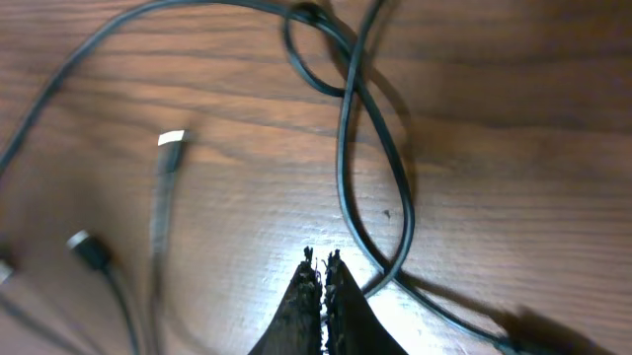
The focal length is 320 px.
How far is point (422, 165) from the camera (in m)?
0.147
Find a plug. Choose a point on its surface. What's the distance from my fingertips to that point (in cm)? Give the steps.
Where the fingertips would meet: at (312, 293), depth ≈ 9.5 cm
Plug: at (84, 245), depth ≈ 20.9 cm
Ahead = object depth - fingertip depth = 20.9 - 9.5 = 11.4 cm
Right of the fingertips ≈ -15.0 cm
Down from the fingertips ≈ 1.1 cm
Straight-line distance = sqrt(ahead^2 + right^2 + down^2) = sqrt(11.4^2 + (-15.0)^2 + 1.1^2) = 18.9 cm
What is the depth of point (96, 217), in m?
0.206
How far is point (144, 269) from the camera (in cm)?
19.8
